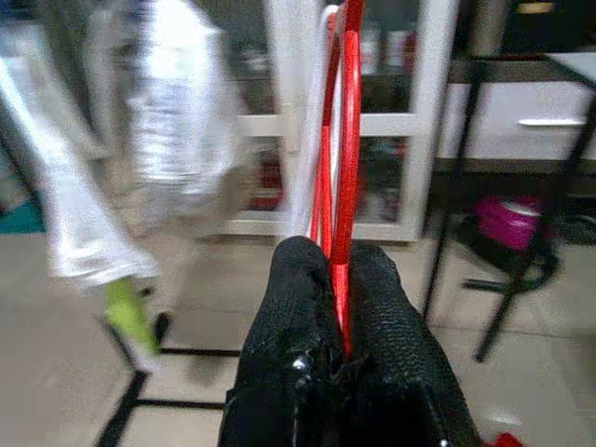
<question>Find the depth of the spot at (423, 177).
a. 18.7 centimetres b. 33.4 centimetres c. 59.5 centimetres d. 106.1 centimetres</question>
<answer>d.</answer>
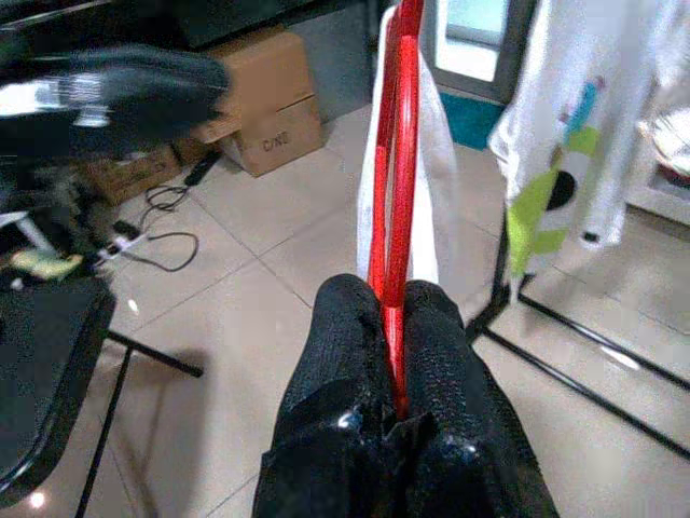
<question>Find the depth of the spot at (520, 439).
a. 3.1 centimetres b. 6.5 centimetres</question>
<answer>b.</answer>
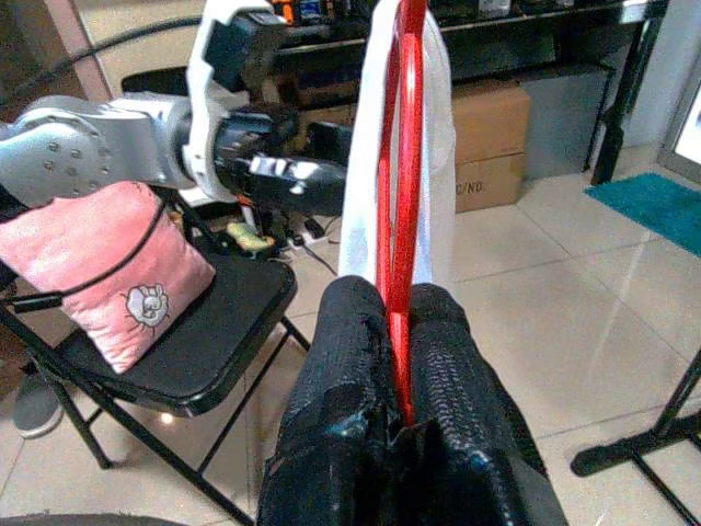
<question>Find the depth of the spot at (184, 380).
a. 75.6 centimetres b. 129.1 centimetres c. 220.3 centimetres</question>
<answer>a.</answer>
